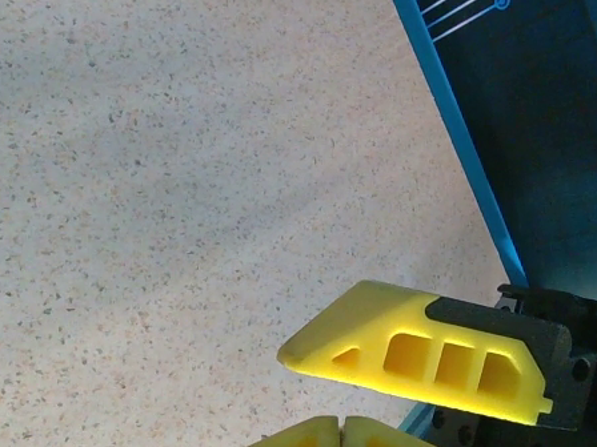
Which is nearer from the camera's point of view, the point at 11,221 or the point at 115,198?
the point at 11,221

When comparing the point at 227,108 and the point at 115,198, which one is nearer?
the point at 115,198

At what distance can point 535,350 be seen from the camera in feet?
0.39

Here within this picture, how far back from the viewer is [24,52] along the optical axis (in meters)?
0.32

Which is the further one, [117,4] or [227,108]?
[227,108]

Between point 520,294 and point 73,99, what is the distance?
286 millimetres

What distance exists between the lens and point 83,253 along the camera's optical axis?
31.3 cm

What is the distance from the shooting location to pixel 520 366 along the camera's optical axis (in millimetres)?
118

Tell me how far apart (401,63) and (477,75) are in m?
0.12

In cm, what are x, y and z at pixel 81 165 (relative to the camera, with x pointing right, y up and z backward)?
(-13.1, 3.5, -32.6)

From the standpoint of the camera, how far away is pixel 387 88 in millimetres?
558

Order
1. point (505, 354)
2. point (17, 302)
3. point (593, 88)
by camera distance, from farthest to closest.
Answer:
point (593, 88) → point (17, 302) → point (505, 354)

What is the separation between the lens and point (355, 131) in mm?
506

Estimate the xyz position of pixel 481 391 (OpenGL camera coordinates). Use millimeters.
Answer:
(44, -41, -120)

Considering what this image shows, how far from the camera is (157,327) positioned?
33.2 centimetres

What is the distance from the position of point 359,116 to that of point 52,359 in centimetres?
34.9

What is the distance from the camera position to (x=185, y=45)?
0.40 metres

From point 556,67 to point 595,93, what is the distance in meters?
0.05

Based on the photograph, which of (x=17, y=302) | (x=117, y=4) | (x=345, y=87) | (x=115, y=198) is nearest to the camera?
(x=17, y=302)

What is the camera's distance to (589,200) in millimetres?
599

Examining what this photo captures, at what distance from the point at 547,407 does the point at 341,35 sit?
1.541 ft

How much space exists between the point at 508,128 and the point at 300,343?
1.943 feet

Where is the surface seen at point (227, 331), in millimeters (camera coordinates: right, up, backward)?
(-49, -76, -362)
